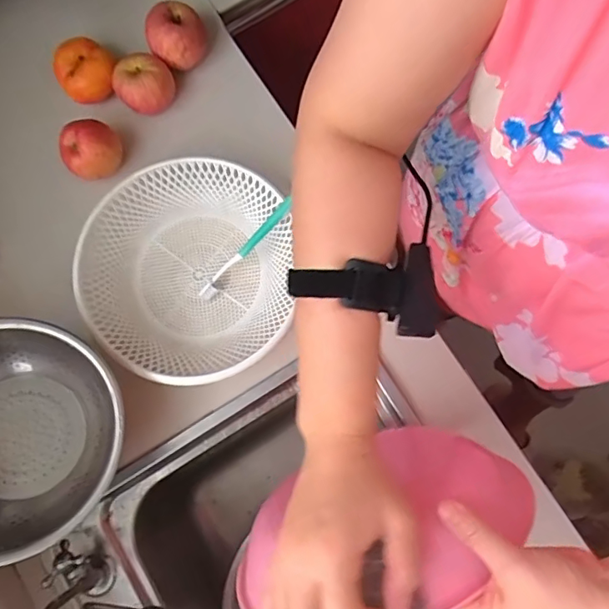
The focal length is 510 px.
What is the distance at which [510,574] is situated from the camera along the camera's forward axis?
1.039ft

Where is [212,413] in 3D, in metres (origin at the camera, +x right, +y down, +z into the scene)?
(-0.106, 0.126, 0.592)

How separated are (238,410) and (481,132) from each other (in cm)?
38.7

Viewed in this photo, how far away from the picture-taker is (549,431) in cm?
130.1

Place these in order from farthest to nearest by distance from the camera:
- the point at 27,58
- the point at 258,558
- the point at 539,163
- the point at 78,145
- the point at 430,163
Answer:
the point at 27,58
the point at 78,145
the point at 430,163
the point at 258,558
the point at 539,163

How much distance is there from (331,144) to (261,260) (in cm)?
28.0

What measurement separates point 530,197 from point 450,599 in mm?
262

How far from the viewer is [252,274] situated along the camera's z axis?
622 millimetres

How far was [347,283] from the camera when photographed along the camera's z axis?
1.196 ft

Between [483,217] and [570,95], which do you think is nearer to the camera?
[570,95]

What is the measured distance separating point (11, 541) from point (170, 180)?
1.365ft

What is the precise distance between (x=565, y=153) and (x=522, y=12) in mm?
76

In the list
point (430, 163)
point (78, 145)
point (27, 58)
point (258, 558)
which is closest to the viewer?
point (258, 558)

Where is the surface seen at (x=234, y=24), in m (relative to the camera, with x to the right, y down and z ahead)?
(-0.107, -0.425, 0.779)

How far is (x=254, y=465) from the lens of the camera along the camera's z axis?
2.547 ft

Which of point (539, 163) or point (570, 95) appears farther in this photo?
point (539, 163)

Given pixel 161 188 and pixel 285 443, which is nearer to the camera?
pixel 161 188

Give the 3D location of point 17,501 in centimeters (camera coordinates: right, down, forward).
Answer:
(-30.3, 20.9, 54.2)

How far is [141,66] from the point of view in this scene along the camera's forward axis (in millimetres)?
651

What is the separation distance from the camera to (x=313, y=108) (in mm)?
356

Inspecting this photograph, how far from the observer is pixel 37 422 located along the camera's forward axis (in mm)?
574

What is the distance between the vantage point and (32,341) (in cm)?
55.0

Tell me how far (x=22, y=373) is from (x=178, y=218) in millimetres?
253
